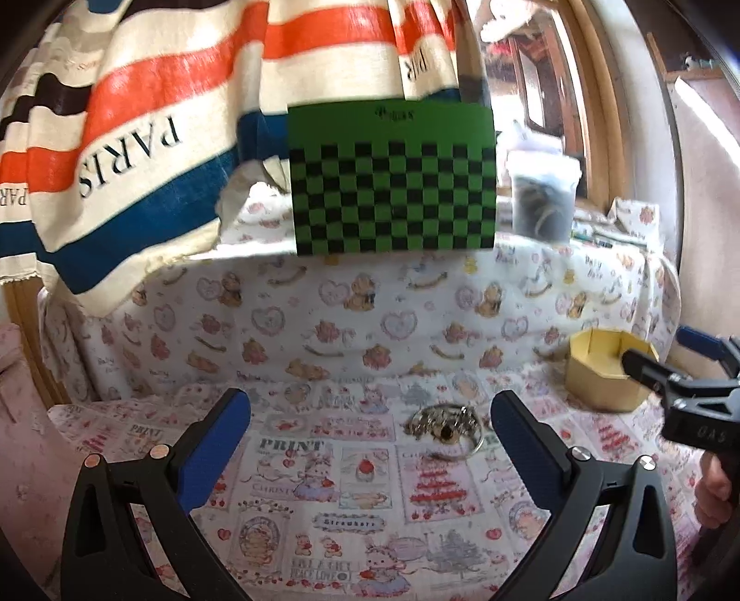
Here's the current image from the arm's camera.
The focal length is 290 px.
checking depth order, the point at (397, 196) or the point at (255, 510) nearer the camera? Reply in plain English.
I'd say the point at (255, 510).
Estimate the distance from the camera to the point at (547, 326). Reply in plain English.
28.7 centimetres or so.
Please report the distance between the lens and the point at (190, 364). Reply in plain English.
Roughly 29.0 centimetres from the viewpoint.
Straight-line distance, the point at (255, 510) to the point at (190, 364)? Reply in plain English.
roughly 21.1 centimetres
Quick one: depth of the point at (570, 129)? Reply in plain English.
The point at (570, 129) sits about 58.5 centimetres away.
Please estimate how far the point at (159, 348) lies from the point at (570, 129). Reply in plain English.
It comes to 112.6 centimetres.
